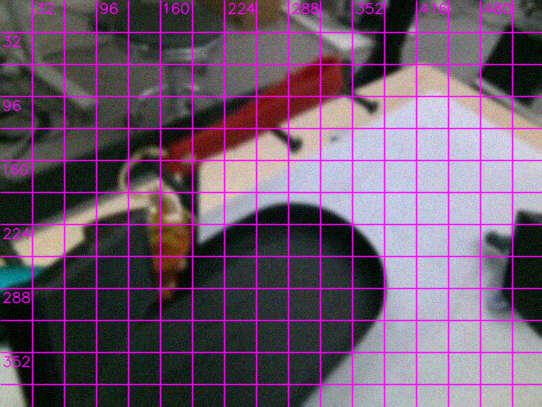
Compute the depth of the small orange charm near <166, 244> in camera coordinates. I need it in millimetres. That's 213 millimeters.
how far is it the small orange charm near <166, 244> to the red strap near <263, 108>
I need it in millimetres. Straight line: 94 millimeters.
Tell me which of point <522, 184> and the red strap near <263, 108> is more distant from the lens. Point <522, 184> is deeper.
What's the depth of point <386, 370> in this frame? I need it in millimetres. I'd estimate 304 millimeters.
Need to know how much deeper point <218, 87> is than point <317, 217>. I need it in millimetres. That's about 1277 millimeters.
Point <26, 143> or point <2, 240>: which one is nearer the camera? That would be point <2, 240>.
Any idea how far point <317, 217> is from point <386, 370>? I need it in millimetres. Somewhere around 156 millimeters.
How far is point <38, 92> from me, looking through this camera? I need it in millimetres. 1452 millimeters or so.
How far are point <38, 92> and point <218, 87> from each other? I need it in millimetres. 699 millimeters
